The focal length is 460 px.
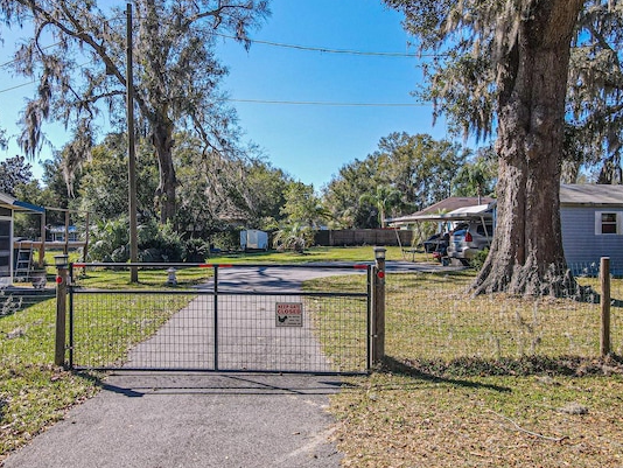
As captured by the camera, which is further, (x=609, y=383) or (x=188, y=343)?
(x=188, y=343)

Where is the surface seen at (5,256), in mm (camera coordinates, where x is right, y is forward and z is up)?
(-8871, 12992, -644)

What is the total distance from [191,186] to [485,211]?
16.8 metres

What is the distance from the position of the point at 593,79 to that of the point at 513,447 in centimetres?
1524

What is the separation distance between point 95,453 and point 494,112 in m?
12.4

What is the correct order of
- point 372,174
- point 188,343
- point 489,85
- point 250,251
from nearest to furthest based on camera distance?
point 188,343, point 489,85, point 250,251, point 372,174

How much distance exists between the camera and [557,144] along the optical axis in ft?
31.6

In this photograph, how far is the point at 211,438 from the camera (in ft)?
11.1

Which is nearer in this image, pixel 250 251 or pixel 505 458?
pixel 505 458

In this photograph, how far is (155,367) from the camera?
5117 mm

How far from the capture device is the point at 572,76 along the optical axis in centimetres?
1531

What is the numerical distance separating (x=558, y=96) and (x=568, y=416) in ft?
25.7

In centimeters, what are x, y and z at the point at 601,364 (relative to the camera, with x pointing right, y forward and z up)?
(313, 512, -141)

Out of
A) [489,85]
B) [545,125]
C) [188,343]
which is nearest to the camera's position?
[188,343]

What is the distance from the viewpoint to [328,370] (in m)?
5.00

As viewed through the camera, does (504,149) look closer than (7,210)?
Yes

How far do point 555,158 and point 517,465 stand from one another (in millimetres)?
8228

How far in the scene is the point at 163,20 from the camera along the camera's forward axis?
51.9 feet

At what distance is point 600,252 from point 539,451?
1550 centimetres

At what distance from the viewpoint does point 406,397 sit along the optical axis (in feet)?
13.8

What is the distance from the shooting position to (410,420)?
3681 millimetres

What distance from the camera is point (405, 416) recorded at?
3.78 meters

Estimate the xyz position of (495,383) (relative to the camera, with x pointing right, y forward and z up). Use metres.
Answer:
(1.81, 4.63, -1.47)
